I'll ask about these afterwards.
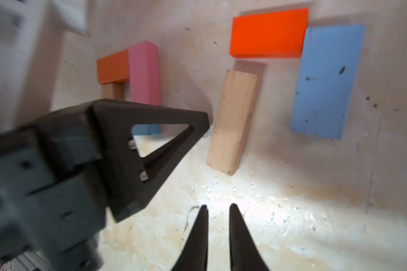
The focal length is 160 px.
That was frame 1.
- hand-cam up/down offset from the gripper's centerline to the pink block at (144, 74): 5.7 cm up
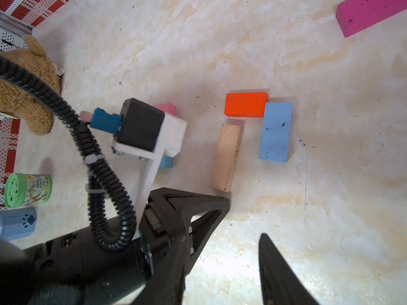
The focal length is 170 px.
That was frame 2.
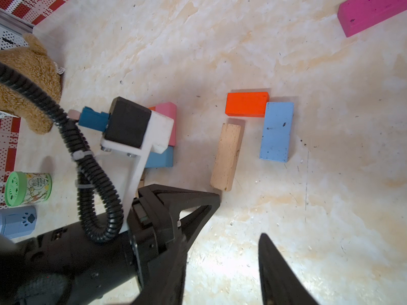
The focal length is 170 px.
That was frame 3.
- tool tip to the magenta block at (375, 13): 23.3 cm
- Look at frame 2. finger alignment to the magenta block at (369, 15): 14.1 cm right / 12.2 cm up
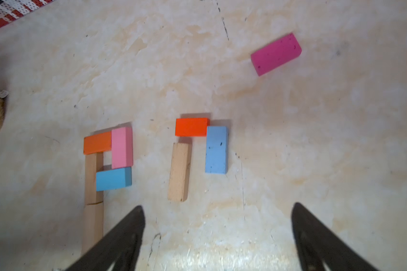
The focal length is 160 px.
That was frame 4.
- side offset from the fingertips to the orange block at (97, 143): 20.1 cm left
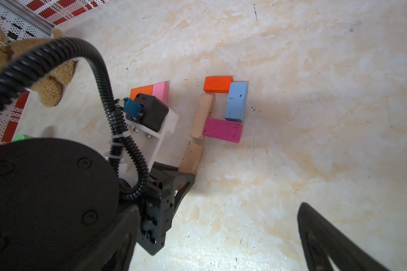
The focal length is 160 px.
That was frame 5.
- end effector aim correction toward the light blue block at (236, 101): 3.3 cm right / 0.1 cm up
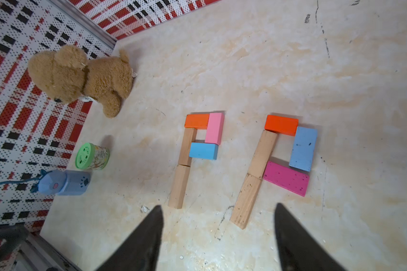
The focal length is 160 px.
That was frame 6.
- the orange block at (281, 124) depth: 27.3 cm
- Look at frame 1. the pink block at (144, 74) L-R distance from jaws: 7.2 cm left
